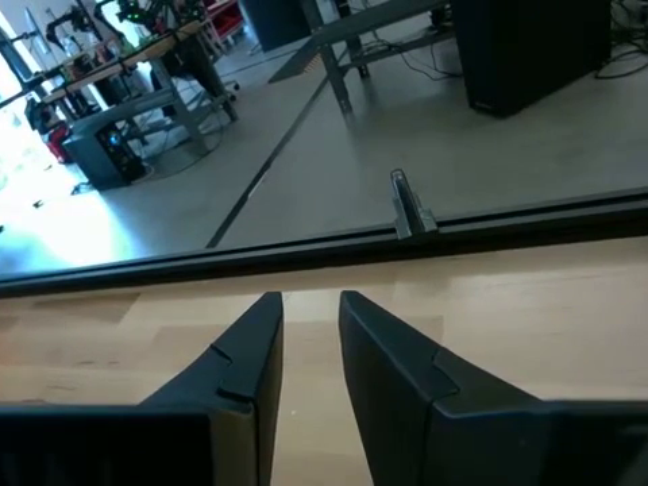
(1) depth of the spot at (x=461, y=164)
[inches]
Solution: 76.3 in.
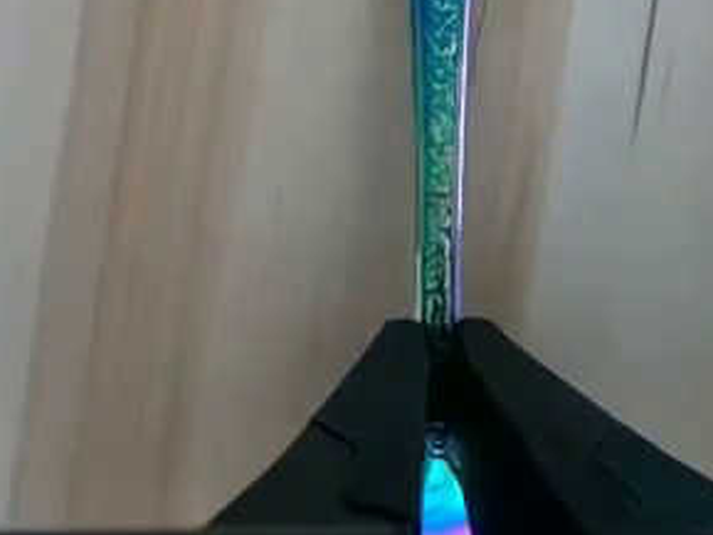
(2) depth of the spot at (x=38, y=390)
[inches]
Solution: 4.4 in.
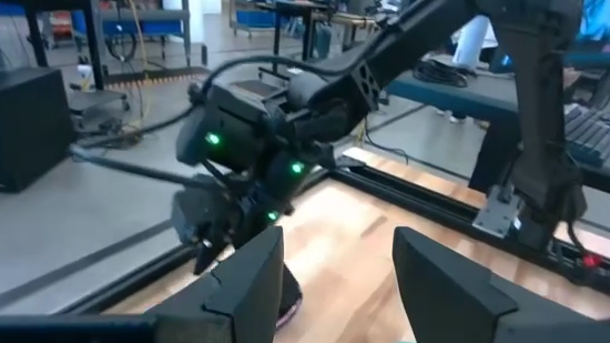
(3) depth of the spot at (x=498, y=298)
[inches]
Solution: 2.5 in.
